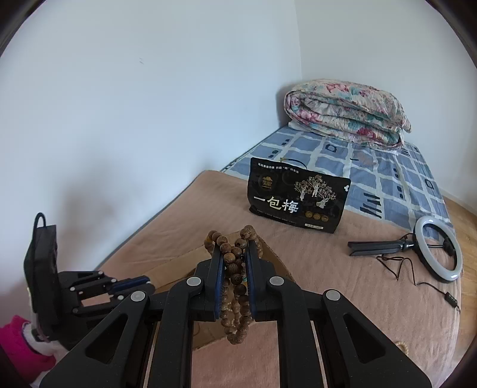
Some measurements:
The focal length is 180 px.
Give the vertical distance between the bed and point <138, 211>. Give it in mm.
40 millimeters
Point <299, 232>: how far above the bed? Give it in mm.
0 millimeters
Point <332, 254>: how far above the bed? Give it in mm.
0 millimeters
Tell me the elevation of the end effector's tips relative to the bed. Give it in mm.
233 millimeters
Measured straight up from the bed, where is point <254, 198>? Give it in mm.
57 millimeters
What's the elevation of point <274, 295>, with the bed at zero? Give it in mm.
264 millimeters
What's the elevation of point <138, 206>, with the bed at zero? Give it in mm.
55 millimeters
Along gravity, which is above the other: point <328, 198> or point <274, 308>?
Point <274, 308>
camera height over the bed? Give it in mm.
343 millimeters
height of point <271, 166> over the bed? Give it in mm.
139 millimeters
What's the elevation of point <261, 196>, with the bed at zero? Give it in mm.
67 millimeters
